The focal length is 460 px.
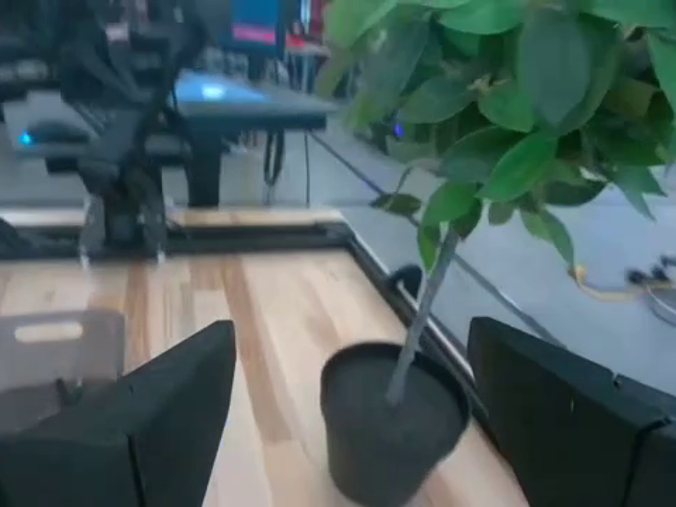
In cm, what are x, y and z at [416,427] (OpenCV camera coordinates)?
(6.0, 13.6, 36.0)

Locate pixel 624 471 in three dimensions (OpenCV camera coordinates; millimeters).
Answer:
(39, 29, 64)

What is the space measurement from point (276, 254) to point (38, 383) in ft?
1.31

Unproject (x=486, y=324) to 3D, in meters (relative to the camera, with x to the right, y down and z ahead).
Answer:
(0.032, 0.016, 0.102)

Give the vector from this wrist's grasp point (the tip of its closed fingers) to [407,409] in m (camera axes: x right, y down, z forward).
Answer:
(0.052, 0.108, 0.266)

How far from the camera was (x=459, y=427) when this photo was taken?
35.7cm

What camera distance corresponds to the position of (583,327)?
241.8cm

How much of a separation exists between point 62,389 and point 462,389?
376 millimetres

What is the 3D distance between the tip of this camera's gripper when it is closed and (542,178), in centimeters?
14.3

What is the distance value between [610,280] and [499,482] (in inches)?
115.20

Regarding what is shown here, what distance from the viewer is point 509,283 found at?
2730 mm

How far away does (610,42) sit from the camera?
0.579 feet

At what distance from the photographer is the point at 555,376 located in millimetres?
77

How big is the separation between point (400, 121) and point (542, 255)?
10.601ft

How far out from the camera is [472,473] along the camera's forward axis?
43.1 centimetres

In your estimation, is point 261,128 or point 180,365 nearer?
point 180,365

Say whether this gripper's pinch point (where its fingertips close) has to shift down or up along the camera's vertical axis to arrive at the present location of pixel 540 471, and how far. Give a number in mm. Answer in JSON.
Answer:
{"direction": "down", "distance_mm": 19}

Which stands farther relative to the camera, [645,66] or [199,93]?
[199,93]

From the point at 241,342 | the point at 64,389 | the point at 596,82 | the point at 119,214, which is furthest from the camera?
the point at 119,214

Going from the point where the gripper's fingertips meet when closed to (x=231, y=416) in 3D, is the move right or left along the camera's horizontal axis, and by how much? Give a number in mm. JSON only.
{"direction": "left", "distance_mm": 109}

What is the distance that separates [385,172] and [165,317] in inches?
154.24

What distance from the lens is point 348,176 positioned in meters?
4.03

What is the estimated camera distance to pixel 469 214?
0.24m

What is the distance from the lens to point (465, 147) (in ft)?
0.66

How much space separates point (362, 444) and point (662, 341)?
2651mm

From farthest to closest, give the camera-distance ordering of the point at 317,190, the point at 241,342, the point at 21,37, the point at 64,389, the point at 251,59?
the point at 317,190 → the point at 251,59 → the point at 241,342 → the point at 64,389 → the point at 21,37

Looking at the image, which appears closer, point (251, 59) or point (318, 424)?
point (318, 424)
